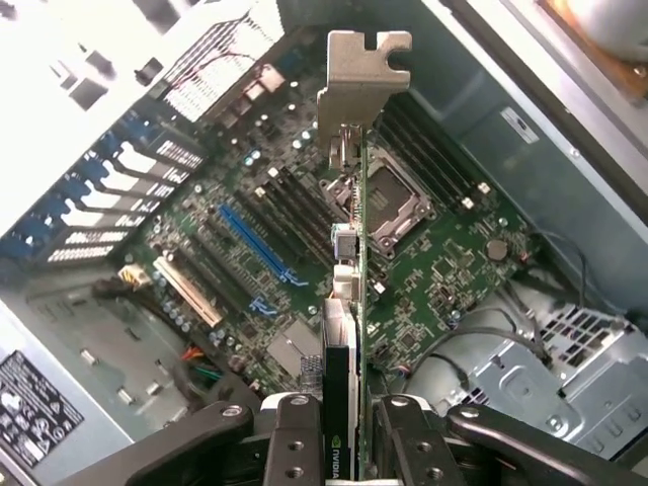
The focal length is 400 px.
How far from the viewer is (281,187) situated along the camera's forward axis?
1.268 ft

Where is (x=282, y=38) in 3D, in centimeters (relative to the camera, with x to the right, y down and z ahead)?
(-3.6, -18.6, 35.3)

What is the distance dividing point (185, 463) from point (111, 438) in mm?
219

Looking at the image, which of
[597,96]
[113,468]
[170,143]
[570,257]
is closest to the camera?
[113,468]

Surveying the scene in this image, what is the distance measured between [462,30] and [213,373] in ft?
1.108

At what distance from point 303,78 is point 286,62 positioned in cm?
2.2

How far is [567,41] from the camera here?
41.0 centimetres

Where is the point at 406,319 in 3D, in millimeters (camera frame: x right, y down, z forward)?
(82, 71, 393)

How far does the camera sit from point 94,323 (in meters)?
0.315

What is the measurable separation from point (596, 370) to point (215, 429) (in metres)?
0.328

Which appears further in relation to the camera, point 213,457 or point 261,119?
point 261,119

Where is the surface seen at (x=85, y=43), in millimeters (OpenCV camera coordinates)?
(-233, -201, 386)

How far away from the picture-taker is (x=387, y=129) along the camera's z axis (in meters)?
0.384

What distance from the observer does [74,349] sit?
0.277m

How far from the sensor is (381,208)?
0.387m

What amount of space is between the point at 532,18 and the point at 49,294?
518 millimetres

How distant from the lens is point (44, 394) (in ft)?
0.846

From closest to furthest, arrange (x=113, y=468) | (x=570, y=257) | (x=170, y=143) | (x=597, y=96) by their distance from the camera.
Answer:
(x=113, y=468) → (x=170, y=143) → (x=570, y=257) → (x=597, y=96)

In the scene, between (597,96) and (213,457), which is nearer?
(213,457)

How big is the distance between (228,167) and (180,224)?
0.243 feet

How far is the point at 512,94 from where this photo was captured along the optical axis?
23.6cm

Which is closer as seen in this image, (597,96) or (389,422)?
(389,422)

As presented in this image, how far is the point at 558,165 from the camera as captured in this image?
0.871 ft
